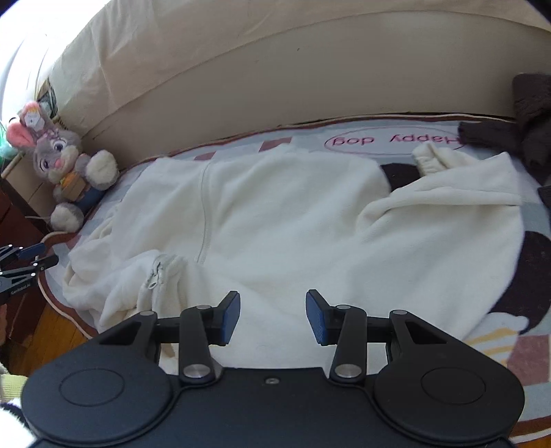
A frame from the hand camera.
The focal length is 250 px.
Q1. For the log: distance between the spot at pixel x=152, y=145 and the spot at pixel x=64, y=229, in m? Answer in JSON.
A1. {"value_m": 0.395}

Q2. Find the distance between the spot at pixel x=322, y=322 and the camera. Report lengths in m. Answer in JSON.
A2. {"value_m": 0.099}

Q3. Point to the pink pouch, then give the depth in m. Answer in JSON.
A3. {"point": null, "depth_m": null}

